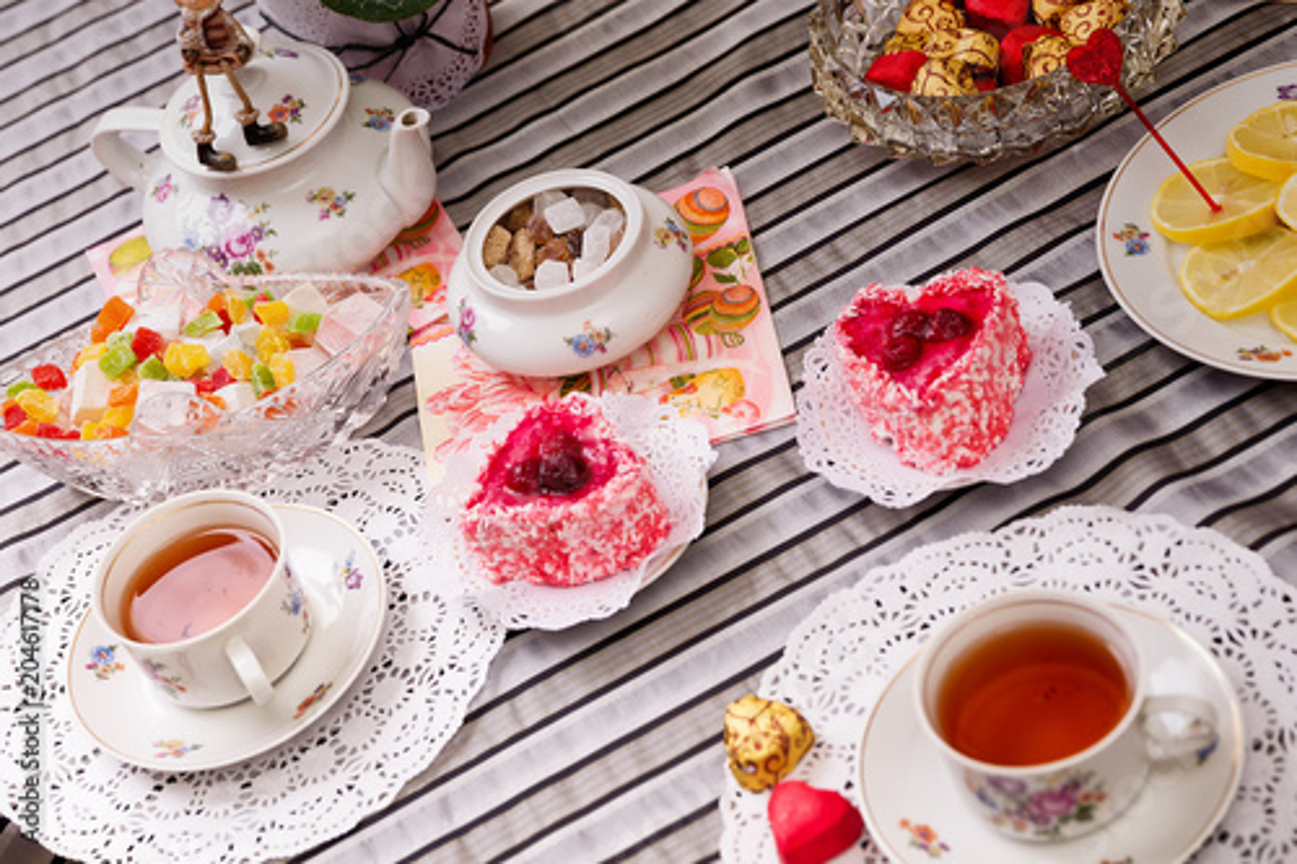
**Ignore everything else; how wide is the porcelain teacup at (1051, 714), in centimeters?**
8.8

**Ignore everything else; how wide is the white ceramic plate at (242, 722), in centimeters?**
14.0

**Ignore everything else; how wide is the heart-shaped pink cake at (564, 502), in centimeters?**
8.1

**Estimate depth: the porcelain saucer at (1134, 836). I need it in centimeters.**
82.1

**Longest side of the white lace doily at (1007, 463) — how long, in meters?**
0.134

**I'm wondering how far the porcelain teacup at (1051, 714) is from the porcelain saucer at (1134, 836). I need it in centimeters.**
5.2

